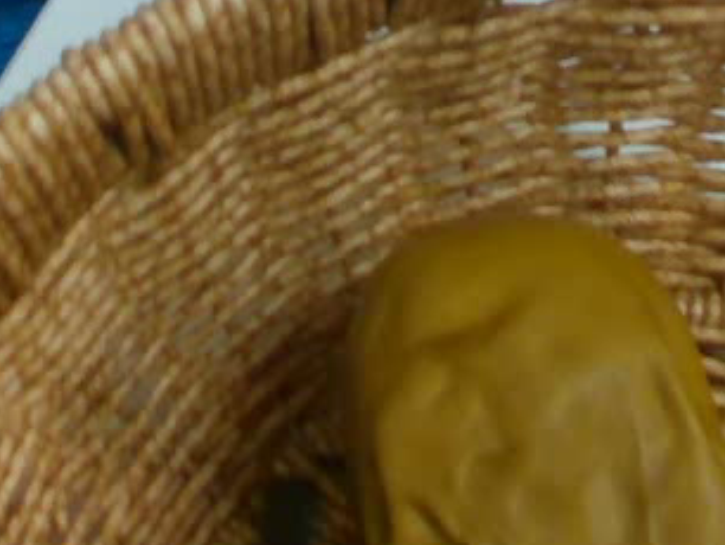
please estimate depth for the yellow-brown pepper at pixel x=560, y=489
=> Around 173 mm.
How far is the woven wall at pixel x=159, y=328 from where the picture was taken?
=> Around 214 mm.
Which is the more faraway one, the point at x=36, y=219 or the point at x=645, y=249?
=> the point at x=645, y=249
